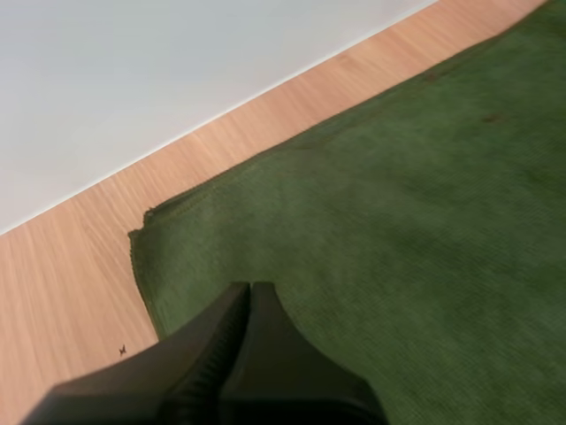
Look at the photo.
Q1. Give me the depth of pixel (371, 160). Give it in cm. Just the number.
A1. 24.3

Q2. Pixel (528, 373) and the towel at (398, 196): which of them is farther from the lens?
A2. towel at (398, 196)

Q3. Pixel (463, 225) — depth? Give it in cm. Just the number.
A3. 21.9

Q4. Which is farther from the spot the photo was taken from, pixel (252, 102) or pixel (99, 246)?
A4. pixel (252, 102)

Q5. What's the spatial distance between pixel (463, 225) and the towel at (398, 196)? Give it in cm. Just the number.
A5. 4.5

